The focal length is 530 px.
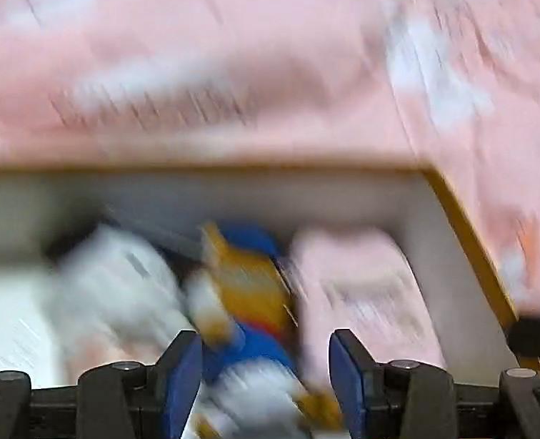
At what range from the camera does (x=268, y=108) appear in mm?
468

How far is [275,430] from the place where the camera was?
0.877 feet

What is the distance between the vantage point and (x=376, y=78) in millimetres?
500

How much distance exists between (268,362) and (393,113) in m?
0.292

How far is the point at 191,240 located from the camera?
0.305 m

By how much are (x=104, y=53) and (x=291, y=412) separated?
0.346 m

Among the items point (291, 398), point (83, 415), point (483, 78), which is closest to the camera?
point (83, 415)

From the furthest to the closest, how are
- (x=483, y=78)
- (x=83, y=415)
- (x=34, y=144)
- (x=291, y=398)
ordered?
1. (x=483, y=78)
2. (x=34, y=144)
3. (x=291, y=398)
4. (x=83, y=415)

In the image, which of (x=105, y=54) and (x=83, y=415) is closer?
(x=83, y=415)

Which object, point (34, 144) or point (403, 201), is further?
point (34, 144)

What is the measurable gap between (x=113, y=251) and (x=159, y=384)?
18.0cm

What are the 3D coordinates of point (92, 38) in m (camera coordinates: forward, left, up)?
(0.449, 0.163, 0.165)

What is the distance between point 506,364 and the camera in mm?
256

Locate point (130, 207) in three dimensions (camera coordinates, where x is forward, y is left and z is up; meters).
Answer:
(0.297, 0.080, 0.007)

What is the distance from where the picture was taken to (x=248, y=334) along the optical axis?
0.904 ft

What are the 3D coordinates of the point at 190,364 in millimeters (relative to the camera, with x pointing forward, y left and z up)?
(119, 18, -34)

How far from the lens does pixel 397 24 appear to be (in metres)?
0.594

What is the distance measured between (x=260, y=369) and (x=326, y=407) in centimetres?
4.1

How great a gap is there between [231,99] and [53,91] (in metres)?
0.156

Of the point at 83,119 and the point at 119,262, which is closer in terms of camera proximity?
the point at 119,262

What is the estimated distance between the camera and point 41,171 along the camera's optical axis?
263mm

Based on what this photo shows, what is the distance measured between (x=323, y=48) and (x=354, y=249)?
0.219 m

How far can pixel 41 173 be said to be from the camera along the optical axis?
0.264m
